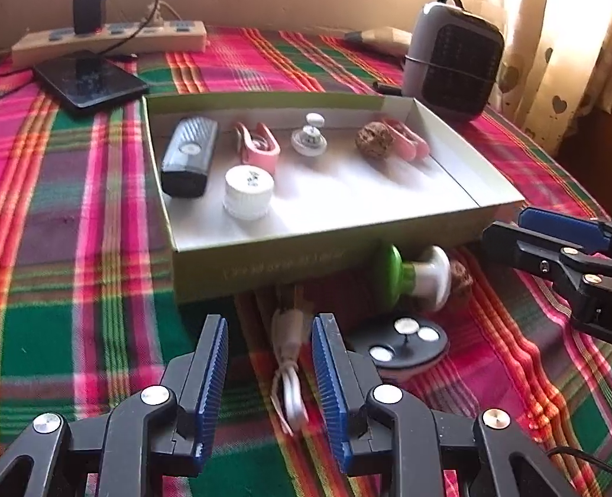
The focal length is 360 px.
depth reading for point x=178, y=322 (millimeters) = 152
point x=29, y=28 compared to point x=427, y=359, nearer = point x=427, y=359
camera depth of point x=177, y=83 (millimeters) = 313
